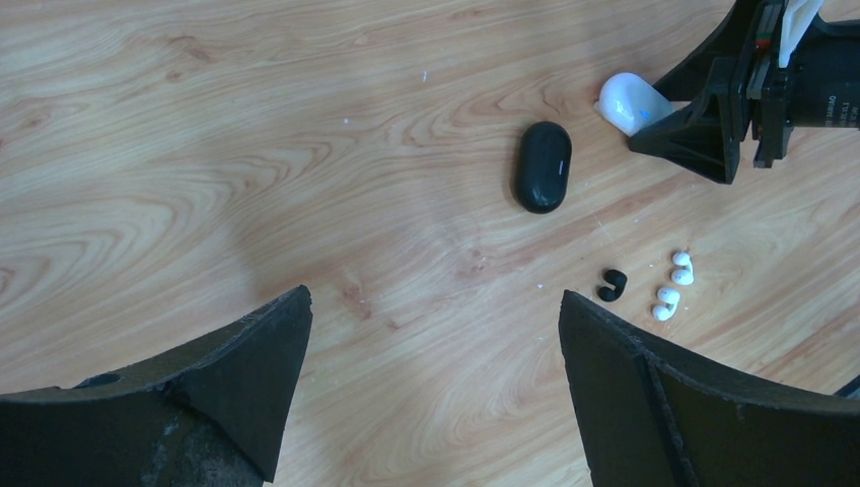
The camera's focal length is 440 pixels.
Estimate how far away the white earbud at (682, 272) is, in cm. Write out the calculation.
Physical span ≈ 2.7 cm
Endpoints: (682, 252), (682, 284)
Span in the image = 284 - 252 = 32 px
Depth = focal length × physical span / span in the image = 440 × 2.7 / 32 = 37.1 cm
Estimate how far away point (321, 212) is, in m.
0.284
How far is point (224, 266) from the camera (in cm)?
26.7
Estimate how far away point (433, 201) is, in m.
0.308
